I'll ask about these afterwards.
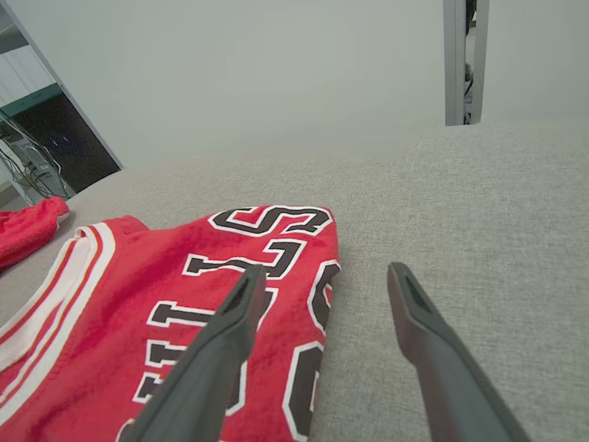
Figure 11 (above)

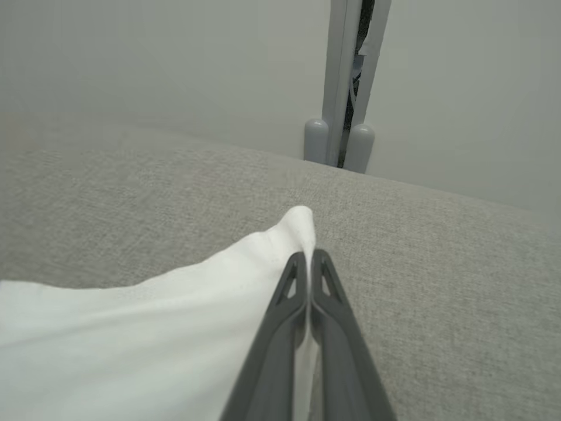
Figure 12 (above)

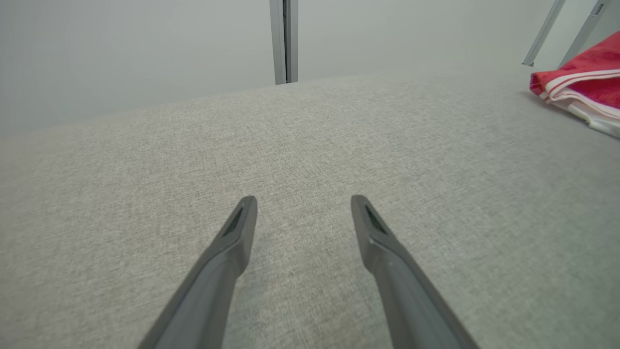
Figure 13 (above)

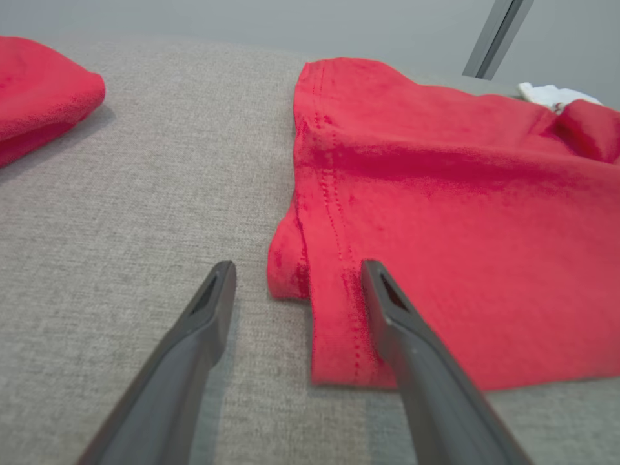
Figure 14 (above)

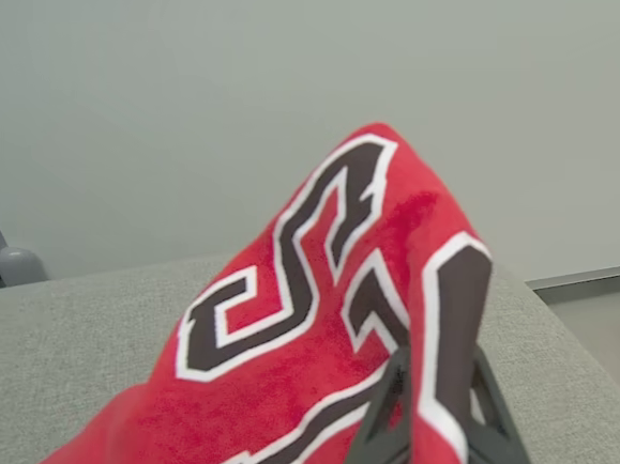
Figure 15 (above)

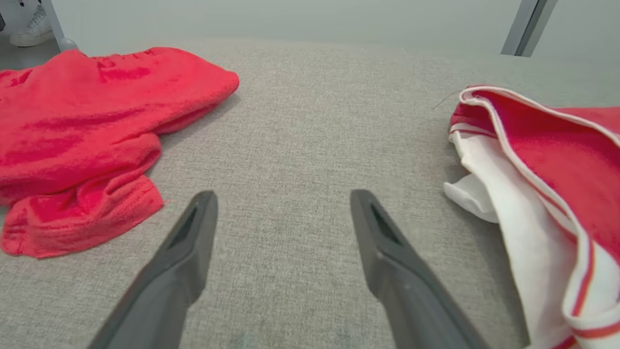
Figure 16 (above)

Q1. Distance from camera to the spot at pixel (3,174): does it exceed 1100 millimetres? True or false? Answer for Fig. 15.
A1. False

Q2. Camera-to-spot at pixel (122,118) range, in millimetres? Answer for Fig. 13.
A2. About 241 millimetres

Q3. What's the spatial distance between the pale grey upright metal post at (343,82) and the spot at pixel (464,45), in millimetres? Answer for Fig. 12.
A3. About 146 millimetres

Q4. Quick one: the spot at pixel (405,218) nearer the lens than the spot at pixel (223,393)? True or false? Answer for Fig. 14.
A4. False

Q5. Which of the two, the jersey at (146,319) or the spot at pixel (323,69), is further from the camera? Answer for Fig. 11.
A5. The spot at pixel (323,69)

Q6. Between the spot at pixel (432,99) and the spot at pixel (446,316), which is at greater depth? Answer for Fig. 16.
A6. The spot at pixel (432,99)

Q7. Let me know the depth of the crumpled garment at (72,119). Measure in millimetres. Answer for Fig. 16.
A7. About 199 millimetres

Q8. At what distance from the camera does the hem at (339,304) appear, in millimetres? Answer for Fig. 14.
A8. About 105 millimetres

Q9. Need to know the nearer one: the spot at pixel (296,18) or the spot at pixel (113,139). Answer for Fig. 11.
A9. The spot at pixel (296,18)

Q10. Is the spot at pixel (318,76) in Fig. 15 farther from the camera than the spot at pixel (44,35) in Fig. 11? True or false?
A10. False

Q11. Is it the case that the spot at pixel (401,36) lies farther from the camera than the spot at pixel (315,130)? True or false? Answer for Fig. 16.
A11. True

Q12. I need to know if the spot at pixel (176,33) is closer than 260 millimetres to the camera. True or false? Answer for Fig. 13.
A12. False

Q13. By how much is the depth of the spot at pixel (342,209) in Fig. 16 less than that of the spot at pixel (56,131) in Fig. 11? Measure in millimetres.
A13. 1202 millimetres

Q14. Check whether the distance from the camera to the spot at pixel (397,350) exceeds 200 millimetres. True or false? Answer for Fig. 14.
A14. False

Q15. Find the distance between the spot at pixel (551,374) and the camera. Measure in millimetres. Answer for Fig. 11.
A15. About 113 millimetres

